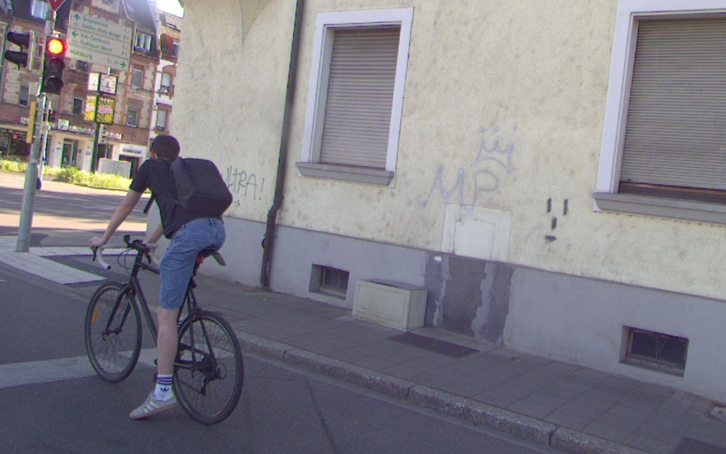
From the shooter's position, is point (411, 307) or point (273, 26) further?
point (273, 26)

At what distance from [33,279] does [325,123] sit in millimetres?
4069

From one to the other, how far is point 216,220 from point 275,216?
4.63 metres

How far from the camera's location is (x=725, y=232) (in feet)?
19.4

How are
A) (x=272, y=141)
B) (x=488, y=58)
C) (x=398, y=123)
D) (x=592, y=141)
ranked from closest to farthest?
(x=592, y=141)
(x=488, y=58)
(x=398, y=123)
(x=272, y=141)

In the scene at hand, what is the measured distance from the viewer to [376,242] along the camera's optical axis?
8.28m

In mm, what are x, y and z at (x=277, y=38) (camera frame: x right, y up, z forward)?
(-1160, 2491, 9400)

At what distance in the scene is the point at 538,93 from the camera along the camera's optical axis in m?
7.05

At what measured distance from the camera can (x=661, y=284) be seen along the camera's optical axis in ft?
20.5

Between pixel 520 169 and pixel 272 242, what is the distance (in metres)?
3.55

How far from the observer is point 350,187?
8559 millimetres

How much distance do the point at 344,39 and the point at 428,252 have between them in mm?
3046

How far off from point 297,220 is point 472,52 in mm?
3167

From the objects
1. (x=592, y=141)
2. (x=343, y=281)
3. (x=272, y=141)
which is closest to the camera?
(x=592, y=141)

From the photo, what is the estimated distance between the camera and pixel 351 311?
27.1 feet

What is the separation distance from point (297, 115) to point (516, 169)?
3.27 m

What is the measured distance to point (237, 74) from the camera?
985cm

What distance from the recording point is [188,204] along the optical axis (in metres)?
4.30

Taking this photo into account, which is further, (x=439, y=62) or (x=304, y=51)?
(x=304, y=51)

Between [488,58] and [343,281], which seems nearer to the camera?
[488,58]

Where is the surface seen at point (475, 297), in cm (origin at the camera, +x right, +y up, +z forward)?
(124, -74, 734)

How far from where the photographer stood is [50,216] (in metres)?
17.8

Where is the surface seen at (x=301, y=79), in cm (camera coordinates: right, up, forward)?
(-80, 189, 910)
